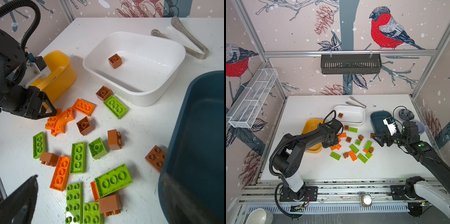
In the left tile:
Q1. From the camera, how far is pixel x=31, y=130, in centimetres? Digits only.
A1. 38.0

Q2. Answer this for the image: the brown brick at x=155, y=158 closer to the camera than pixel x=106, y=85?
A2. yes

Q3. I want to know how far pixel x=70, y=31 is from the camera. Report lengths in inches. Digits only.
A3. 25.7

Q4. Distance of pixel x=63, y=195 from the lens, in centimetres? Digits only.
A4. 26.2

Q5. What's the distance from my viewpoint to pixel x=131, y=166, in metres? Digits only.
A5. 0.256

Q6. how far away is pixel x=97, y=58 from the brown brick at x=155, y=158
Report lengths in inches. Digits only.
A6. 12.6

